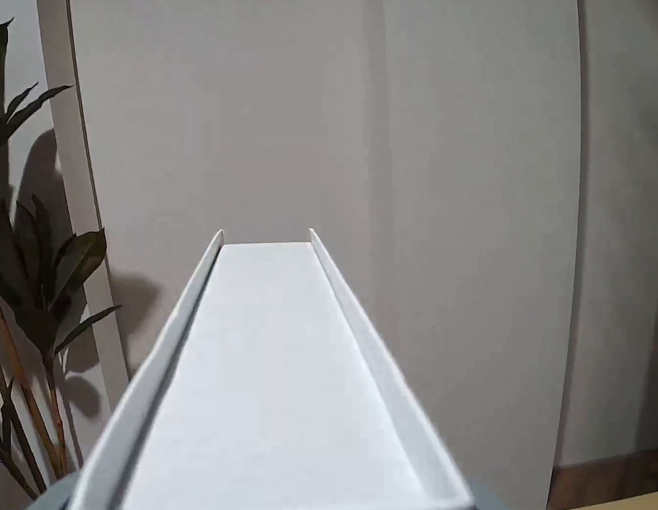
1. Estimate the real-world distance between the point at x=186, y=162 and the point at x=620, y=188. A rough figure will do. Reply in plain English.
The point at x=186, y=162 and the point at x=620, y=188 sit about 4 feet from each other.
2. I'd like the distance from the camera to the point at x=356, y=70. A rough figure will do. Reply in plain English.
As far as I can tell, the point at x=356, y=70 is 4 feet from the camera.
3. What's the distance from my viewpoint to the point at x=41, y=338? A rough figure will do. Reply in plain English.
Along the camera's viewing axis, the point at x=41, y=338 is 3 feet out.
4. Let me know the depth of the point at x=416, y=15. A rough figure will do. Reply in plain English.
Seen from the camera, the point at x=416, y=15 lies at a depth of 4 feet.
